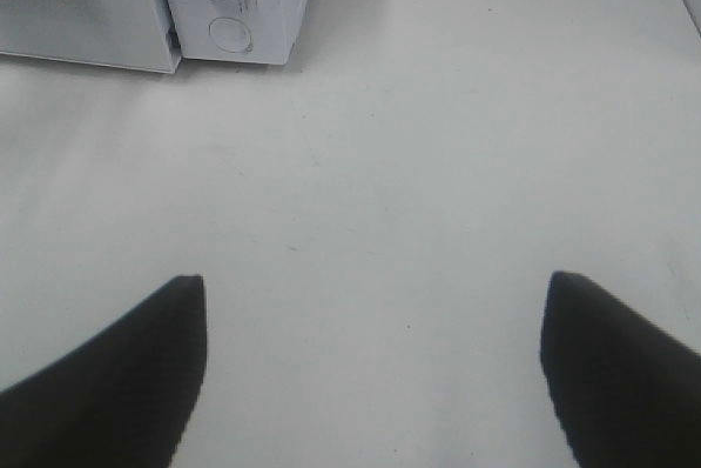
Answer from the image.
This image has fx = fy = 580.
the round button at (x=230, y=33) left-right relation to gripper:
left
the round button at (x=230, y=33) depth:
49.7cm
